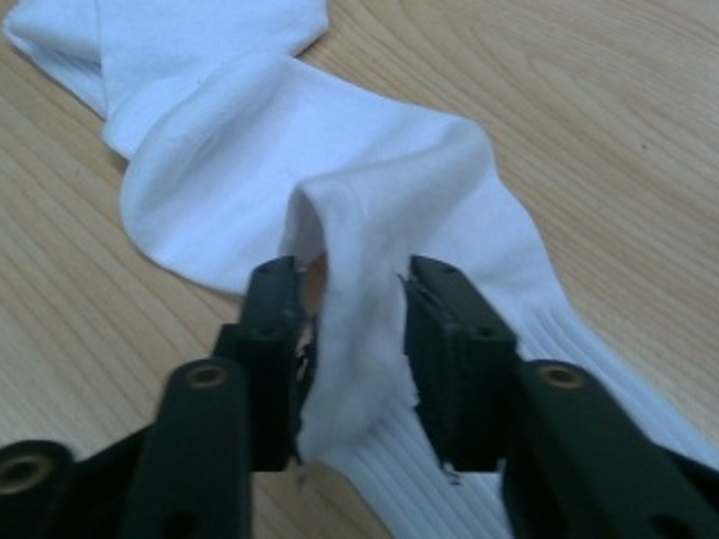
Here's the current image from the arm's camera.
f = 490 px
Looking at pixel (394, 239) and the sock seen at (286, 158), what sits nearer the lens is pixel (394, 239).
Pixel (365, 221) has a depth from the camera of 11 centimeters.
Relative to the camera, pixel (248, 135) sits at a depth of 16 centimeters.
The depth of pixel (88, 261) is 15 centimeters.
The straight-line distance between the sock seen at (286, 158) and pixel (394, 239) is 6 centimeters.
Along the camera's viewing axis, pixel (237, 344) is 7 centimeters out.
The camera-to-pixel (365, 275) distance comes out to 10 centimeters.
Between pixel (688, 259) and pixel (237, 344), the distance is 13 centimeters.
